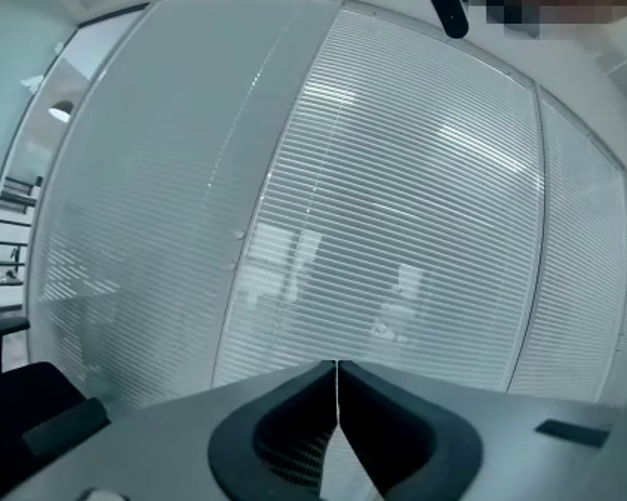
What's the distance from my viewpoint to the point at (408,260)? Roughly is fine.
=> 64 cm from the camera.
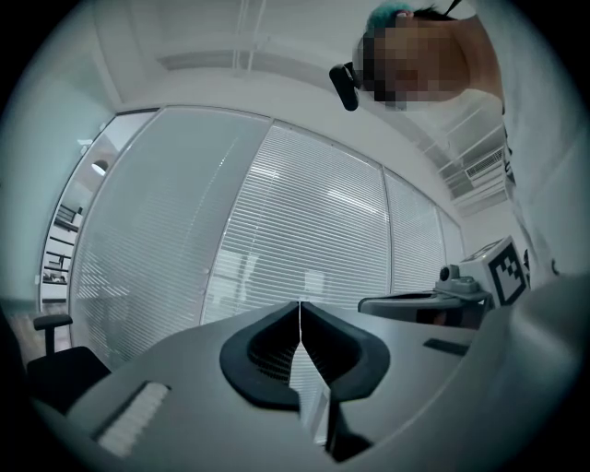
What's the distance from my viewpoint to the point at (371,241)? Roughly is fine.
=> 86 cm from the camera.
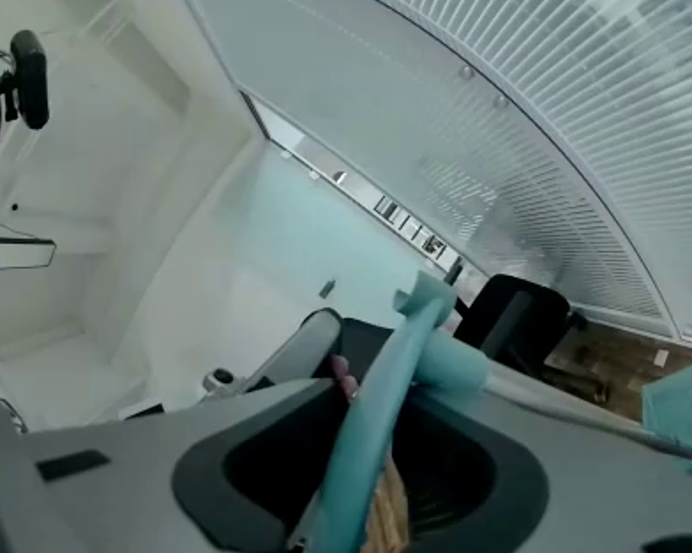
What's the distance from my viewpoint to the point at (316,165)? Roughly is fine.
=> 225 cm from the camera.
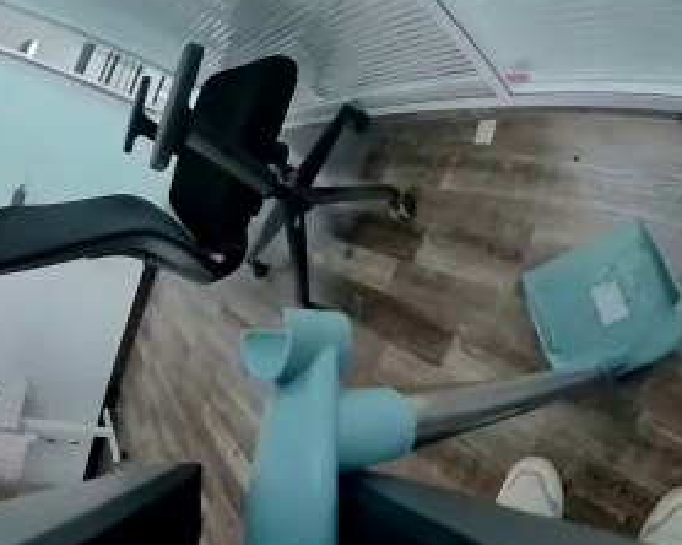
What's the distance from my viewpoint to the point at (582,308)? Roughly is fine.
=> 60 cm from the camera.
